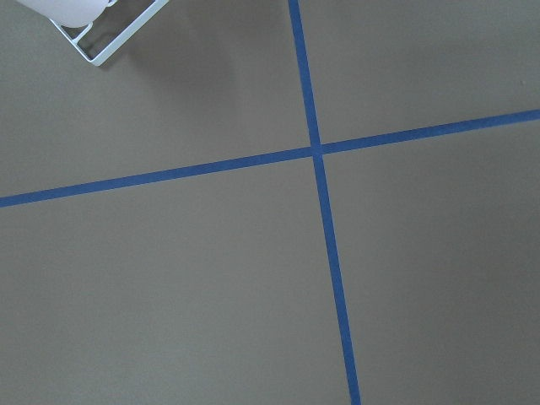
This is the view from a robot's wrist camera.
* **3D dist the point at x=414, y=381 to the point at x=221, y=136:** 313 mm
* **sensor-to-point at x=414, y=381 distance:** 393 mm
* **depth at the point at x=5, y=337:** 413 mm
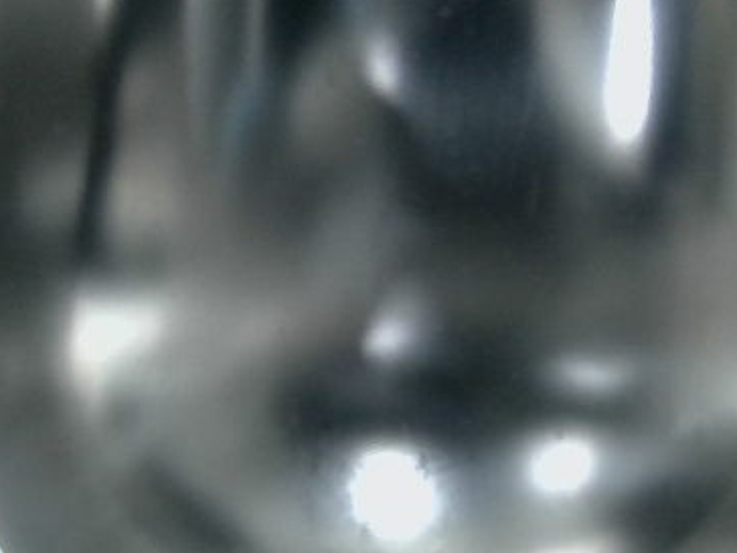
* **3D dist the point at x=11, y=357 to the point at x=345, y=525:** 37 mm
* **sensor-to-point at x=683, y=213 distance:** 103 mm
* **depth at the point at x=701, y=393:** 100 mm
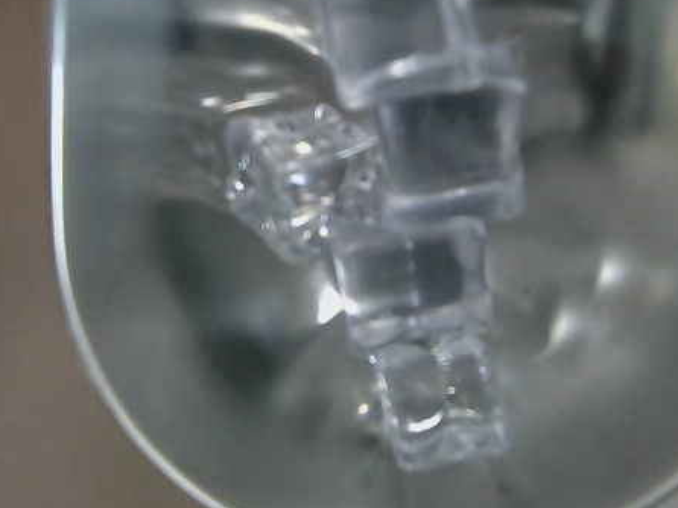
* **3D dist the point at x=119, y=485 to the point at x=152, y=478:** 18 mm
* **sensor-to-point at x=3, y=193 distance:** 347 mm
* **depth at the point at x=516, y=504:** 189 mm
